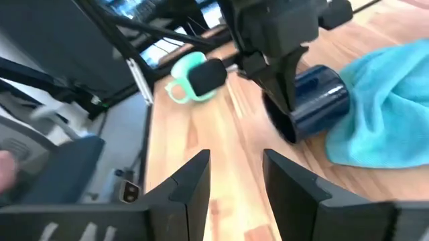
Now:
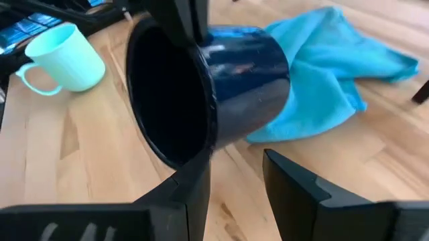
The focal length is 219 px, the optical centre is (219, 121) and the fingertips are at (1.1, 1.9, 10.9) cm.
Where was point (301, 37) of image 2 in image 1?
[402, 69]
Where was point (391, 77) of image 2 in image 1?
out of view
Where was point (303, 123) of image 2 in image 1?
[389, 155]
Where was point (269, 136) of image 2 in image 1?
[351, 160]
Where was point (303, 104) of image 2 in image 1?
[394, 137]
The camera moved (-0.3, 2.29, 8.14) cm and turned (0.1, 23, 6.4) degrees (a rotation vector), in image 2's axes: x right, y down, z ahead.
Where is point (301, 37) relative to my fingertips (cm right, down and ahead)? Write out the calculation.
Match in image 1: (402, 69)
Lens distortion: small
Corrected for the turn = (402, 69) rotated by (-0.1, -23, -6.4) degrees = (280, 68)
Parallax in y = 68 - 37 = 31 px
Pixels from centre = 68 - 121 = -53 px
Depth = (focal length * move down - pixels from centre * move ahead) / parallax = (219 * 2.29 - (-53) * 8.14) / 31 = (501.51 - (-431.42)) / 31 = 932.93 / 31 = 30.1 cm
Right of the camera ≈ 11.4 cm
Down from the camera ≈ -11.7 cm
From the fingertips = (right, down, depth) - fingertips = (11.4, -11.7, 30.1) - (1.1, 1.9, 10.9) = (10.3, -13.6, 19.2) cm
Would the fingertips close on that exact spot? no
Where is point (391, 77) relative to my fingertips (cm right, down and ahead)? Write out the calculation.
Match in image 1: out of view, so can't triangulate
Estimated depth ≈ 26.6 cm
Right of the camera ≈ 21.2 cm
Down from the camera ≈ -5.4 cm
From the fingertips = (right, down, depth) - fingertips = (21.2, -5.4, 26.6) - (1.1, 1.9, 10.9) = (20.1, -7.3, 15.7) cm
Would the fingertips close on that exact spot? no
